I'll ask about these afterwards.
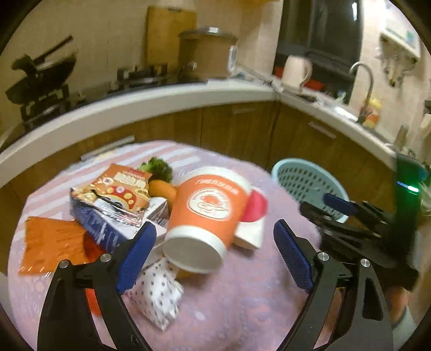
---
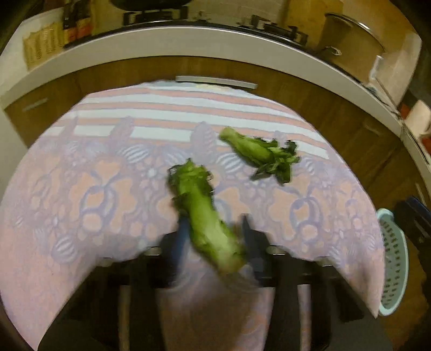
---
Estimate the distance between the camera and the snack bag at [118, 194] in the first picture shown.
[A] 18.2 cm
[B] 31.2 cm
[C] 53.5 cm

[A] 18.2 cm

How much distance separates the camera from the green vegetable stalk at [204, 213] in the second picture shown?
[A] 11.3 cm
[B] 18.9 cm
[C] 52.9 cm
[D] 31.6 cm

[A] 11.3 cm

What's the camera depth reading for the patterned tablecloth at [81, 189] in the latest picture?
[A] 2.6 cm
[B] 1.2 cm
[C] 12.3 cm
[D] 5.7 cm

[C] 12.3 cm

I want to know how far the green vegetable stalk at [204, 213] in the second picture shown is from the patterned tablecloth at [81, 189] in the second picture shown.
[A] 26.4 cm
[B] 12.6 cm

[B] 12.6 cm

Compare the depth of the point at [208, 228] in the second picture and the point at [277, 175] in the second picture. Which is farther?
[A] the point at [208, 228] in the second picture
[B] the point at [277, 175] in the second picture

[B] the point at [277, 175] in the second picture

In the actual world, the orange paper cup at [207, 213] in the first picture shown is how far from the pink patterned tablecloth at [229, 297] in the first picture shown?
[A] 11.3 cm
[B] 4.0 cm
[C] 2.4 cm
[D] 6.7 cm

[A] 11.3 cm

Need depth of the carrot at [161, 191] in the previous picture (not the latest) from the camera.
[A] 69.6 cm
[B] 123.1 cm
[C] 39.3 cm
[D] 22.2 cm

[D] 22.2 cm

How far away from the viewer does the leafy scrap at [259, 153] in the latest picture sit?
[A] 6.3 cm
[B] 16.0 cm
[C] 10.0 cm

[B] 16.0 cm

